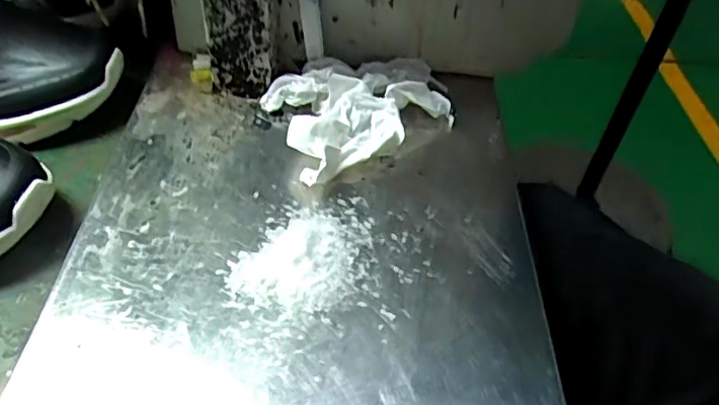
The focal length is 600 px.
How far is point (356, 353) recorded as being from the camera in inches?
10.53

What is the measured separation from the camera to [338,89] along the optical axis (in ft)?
1.22

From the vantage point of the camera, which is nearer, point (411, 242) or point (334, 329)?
point (334, 329)

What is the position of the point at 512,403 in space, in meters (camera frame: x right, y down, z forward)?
(0.066, 0.086, 0.257)

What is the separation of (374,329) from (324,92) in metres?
0.16

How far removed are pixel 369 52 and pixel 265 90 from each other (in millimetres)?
76

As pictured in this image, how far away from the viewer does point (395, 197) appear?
33.5cm

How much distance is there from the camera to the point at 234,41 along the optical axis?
0.36 m

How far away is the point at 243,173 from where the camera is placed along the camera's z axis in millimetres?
339

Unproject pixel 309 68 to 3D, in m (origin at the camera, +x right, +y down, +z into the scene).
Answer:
(-0.032, -0.085, 0.378)

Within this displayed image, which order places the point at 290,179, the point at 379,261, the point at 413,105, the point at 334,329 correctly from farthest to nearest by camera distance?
the point at 413,105 > the point at 290,179 > the point at 379,261 > the point at 334,329

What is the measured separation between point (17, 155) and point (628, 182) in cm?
128.5

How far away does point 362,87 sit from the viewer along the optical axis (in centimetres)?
37.1

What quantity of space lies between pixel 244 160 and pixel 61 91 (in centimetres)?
12.6

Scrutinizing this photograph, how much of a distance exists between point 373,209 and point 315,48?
0.377ft

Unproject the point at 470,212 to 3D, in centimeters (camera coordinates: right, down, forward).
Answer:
(6.1, 0.5, 33.1)

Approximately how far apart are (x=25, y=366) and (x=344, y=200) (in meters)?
0.17

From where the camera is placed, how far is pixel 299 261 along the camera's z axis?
0.970 ft

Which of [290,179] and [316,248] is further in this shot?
[290,179]

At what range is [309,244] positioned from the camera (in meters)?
0.30

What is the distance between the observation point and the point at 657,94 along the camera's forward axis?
113.1cm

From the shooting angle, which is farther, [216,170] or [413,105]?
[413,105]

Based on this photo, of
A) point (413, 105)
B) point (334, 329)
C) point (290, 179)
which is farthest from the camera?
point (413, 105)
